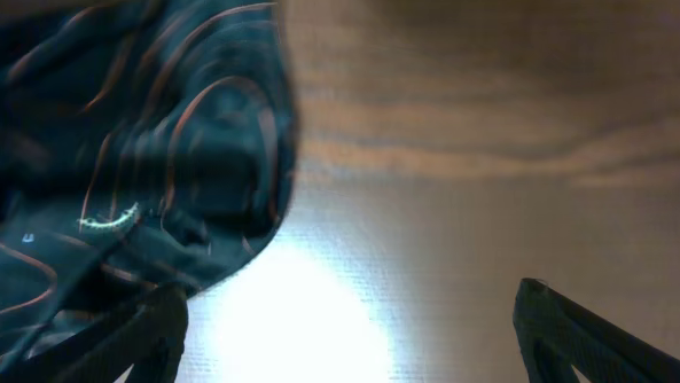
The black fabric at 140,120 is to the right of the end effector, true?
no
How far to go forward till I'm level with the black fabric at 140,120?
5.6 in
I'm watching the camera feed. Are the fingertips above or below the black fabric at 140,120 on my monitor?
below
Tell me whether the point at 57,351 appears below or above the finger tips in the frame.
below
